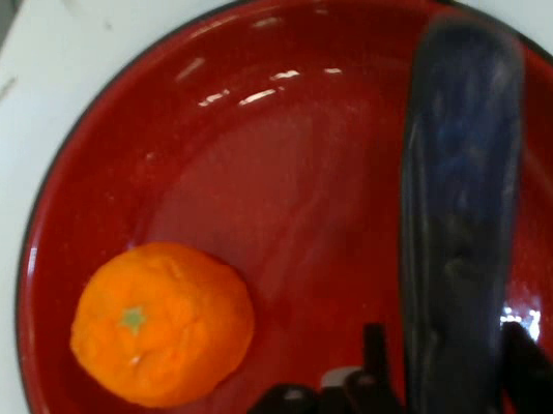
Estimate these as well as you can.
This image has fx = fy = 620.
Query: Do you know how wide the orange @ x=162, y=322 is?
A: 3.2 cm B: 6.9 cm C: 14.7 cm D: 1.5 cm
Result: B
